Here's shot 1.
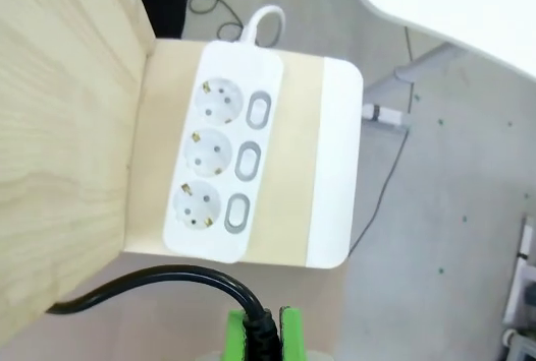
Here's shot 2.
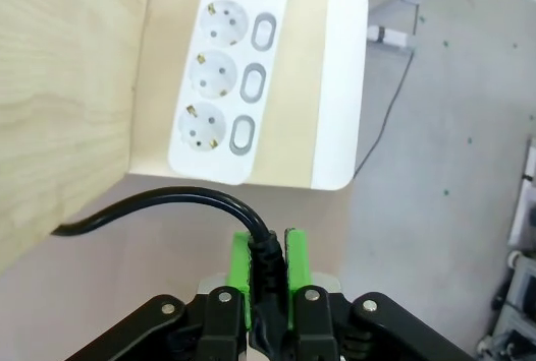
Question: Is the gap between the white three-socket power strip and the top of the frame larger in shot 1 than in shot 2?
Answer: yes

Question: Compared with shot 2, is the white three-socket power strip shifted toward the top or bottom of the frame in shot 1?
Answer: bottom

